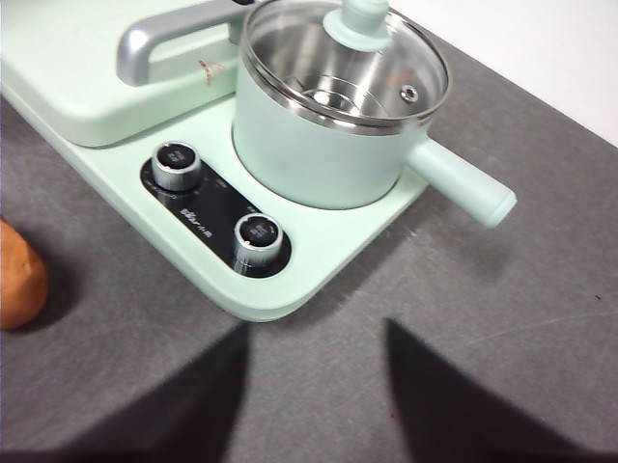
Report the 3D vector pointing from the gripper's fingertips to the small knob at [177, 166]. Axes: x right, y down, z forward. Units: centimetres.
-10.0, -7.5, 18.5

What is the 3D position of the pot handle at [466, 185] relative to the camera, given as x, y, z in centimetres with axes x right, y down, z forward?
10.6, -3.2, 30.9

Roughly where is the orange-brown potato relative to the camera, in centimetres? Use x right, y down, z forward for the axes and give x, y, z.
-18.3, 2.8, 27.4

